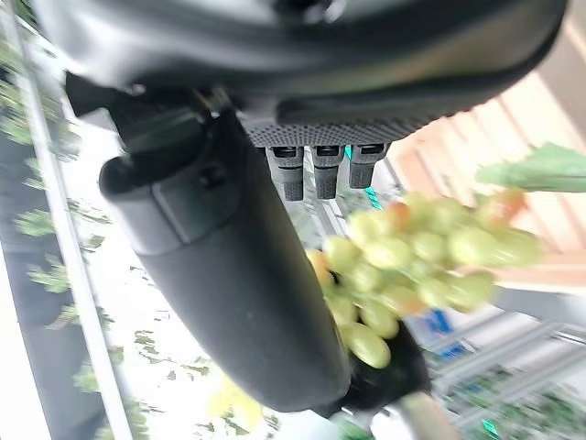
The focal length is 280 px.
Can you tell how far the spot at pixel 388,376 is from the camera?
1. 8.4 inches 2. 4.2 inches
1
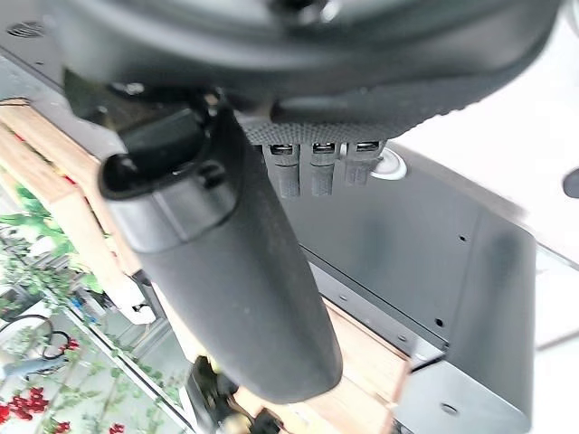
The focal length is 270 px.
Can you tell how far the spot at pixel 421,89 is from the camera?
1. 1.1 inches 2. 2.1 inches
2
